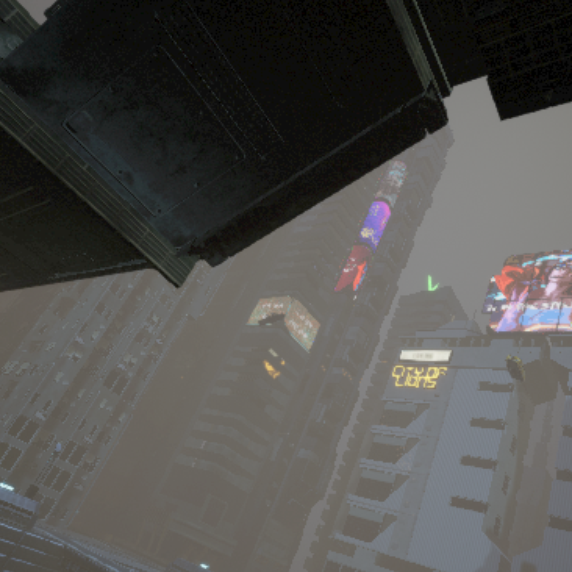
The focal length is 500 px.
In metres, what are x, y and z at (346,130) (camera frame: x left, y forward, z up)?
(-1.16, 9.62, 2.84)

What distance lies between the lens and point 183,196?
405 inches

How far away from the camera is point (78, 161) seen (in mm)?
9720

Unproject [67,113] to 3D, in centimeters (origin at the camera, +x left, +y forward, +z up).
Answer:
(365, 925, 287)

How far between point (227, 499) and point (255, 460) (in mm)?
7353

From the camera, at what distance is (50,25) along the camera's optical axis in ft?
27.7

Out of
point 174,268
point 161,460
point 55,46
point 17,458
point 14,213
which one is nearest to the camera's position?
point 55,46

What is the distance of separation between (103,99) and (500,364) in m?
74.8

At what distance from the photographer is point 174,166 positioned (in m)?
9.91

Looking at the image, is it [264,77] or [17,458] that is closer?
[264,77]

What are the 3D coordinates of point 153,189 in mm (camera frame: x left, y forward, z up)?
(2494, 10179, 1793)

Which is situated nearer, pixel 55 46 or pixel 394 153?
pixel 55 46

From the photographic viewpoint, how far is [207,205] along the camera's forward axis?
10438 mm

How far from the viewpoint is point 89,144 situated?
378 inches

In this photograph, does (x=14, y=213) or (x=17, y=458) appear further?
(x=17, y=458)

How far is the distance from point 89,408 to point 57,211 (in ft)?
170

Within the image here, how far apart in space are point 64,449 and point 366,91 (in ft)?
187

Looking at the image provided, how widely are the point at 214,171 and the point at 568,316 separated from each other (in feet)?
248

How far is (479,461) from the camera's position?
6525cm

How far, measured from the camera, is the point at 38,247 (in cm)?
1343

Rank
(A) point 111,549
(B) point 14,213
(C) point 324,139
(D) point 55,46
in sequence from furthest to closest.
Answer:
1. (A) point 111,549
2. (B) point 14,213
3. (C) point 324,139
4. (D) point 55,46

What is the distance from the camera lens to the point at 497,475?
64.0 meters

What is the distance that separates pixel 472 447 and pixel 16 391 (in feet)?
189
